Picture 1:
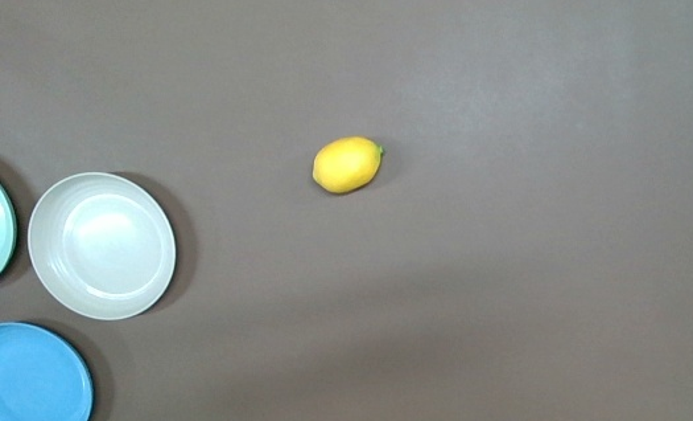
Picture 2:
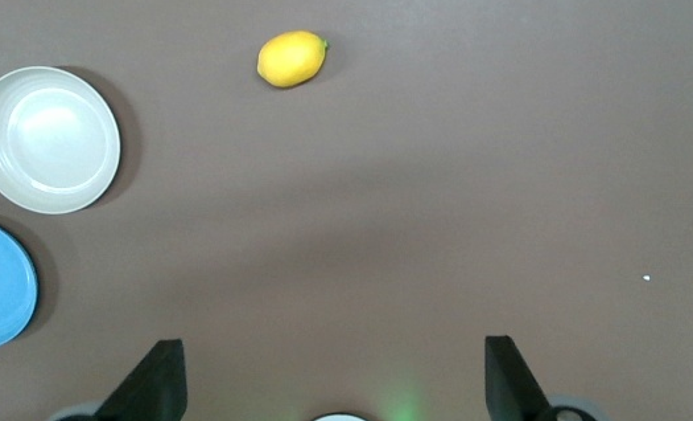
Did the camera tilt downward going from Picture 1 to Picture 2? yes
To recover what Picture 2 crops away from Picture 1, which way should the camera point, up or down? up
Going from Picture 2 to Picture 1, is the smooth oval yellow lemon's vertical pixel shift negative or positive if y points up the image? negative
